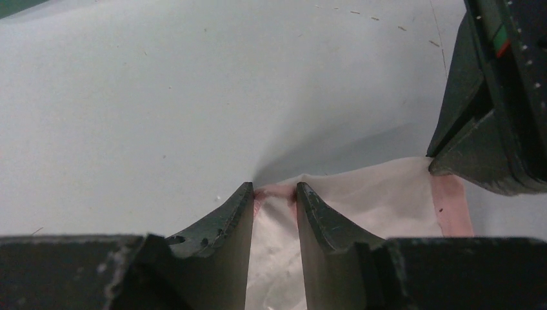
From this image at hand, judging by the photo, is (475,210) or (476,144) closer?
(476,144)

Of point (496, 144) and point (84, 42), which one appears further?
point (84, 42)

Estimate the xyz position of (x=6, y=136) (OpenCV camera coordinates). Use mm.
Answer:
(-144, -11, 147)

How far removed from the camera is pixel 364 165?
15.4 centimetres

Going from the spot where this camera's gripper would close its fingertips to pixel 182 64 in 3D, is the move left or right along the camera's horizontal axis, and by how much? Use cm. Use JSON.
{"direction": "left", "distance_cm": 4.9}

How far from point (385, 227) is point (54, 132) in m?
0.19

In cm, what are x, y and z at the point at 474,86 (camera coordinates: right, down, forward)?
(5.7, -2.0, 7.8)

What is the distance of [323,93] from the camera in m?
0.15

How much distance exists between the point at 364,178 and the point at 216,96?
0.09 meters

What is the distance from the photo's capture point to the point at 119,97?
0.15m

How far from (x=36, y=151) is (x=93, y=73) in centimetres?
5.2

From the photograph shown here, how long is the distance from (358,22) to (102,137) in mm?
151

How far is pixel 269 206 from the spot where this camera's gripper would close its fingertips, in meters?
0.01

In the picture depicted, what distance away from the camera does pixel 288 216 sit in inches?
6.02

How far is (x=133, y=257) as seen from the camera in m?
0.03

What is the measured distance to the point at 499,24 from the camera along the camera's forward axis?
0.06m

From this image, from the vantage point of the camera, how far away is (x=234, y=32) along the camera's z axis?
0.478ft

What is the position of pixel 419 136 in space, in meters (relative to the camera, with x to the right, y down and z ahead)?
(0.080, -0.011, 0.153)

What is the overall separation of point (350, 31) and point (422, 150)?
0.08 metres

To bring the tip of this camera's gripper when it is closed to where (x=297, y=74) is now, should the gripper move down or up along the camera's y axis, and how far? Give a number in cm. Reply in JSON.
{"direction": "up", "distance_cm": 6.1}

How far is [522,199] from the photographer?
158 millimetres

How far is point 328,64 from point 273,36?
0.107 feet

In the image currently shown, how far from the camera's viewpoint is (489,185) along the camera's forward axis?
3.01 inches

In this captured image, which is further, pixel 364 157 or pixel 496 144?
pixel 364 157

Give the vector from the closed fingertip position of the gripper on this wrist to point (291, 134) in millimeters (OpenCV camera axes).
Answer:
(9, -29, 2)
